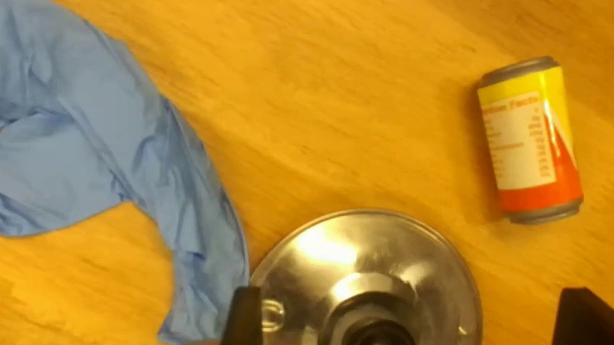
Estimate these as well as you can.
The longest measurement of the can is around six centimetres.
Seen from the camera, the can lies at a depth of nineteen centimetres.
